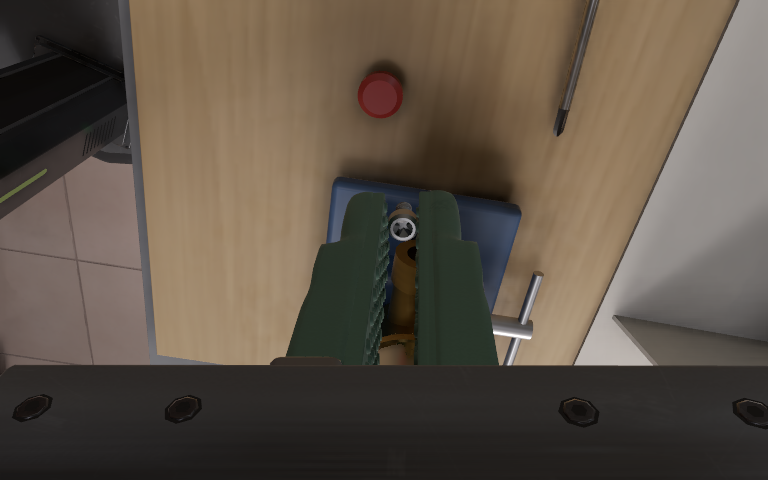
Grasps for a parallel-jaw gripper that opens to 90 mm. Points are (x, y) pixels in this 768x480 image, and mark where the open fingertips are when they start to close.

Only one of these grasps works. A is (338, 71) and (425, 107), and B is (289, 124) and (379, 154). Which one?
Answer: A

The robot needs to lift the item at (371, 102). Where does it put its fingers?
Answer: [[339, 80], [421, 105]]

